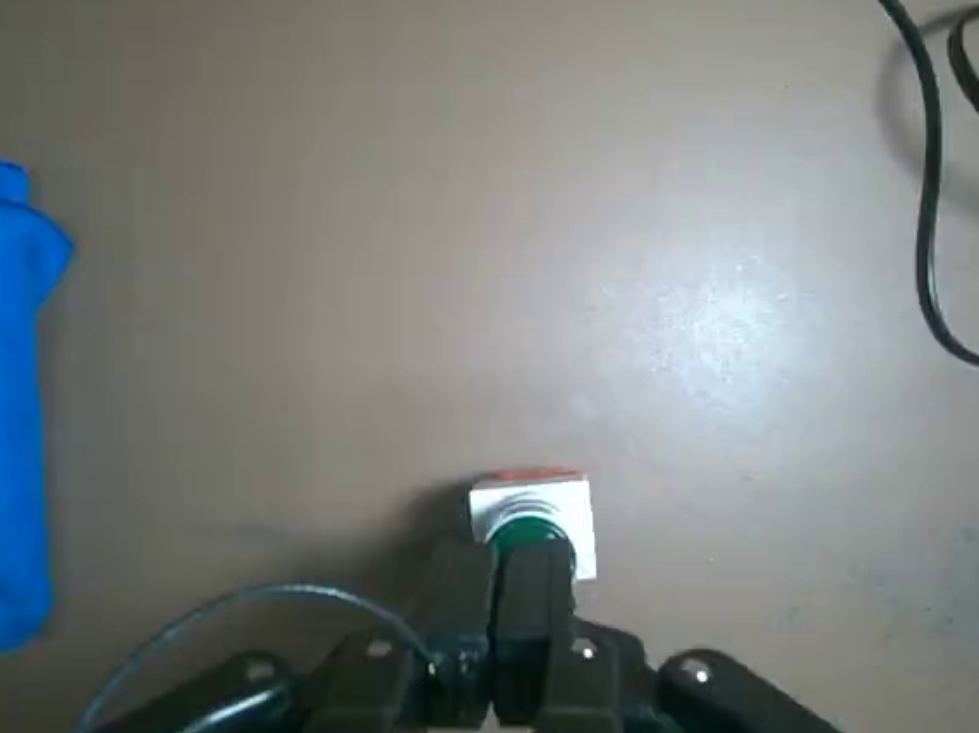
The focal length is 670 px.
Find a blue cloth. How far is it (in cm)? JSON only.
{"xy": [31, 249], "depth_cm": 23.2}
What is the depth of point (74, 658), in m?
0.25
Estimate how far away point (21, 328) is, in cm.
23.4
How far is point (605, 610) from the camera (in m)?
0.25
